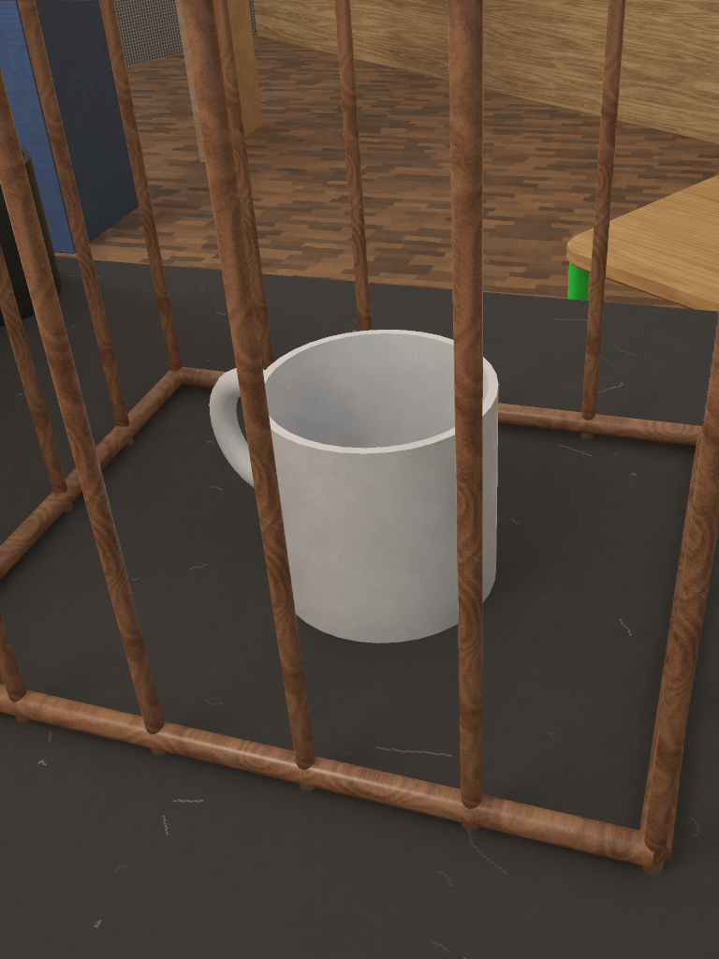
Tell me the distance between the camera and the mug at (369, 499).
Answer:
It's about 0.31m away.
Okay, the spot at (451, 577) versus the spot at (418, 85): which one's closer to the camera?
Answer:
Pretty sure it's the spot at (451, 577).
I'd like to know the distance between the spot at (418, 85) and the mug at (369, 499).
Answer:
Roughly 3.87m in a straight line.
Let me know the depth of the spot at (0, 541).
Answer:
0.41m, roughly.
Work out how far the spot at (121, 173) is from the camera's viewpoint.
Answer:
Looks like 2.91m.
